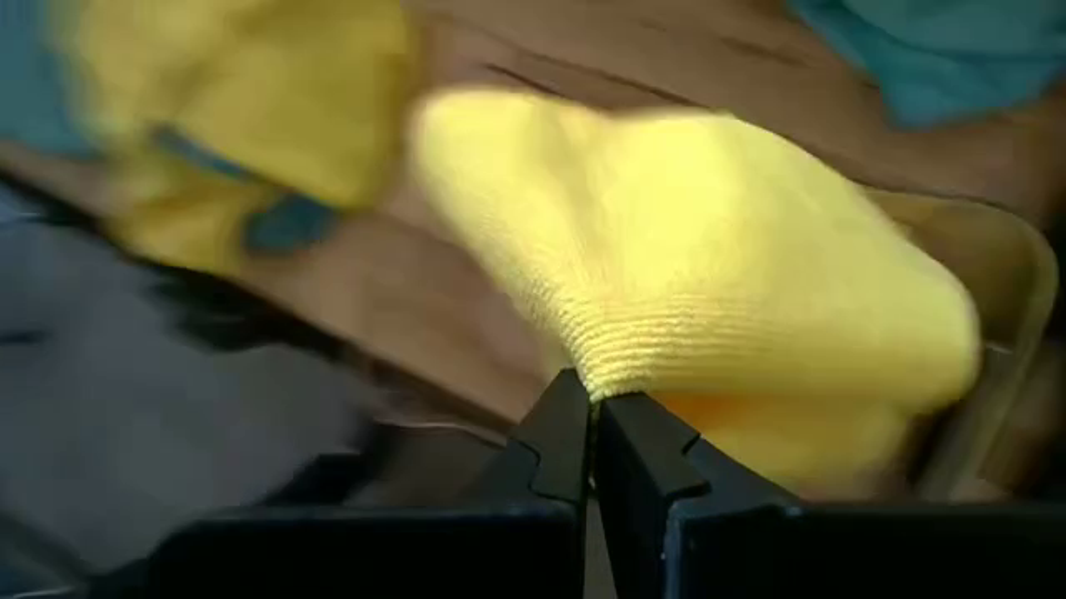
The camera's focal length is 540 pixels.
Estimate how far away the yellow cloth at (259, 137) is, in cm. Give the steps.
Real size ≈ 17.1 cm
Opposite edges: (100, 137), (400, 137)
Apparent size = 400 − 100 = 300 px
Distance from the camera = focal length × real size ÷ apparent size = 540 × 17.1 ÷ 300 = 30.8 cm
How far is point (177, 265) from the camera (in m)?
0.348
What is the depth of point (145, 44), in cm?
28.4
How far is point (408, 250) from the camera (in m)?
0.351
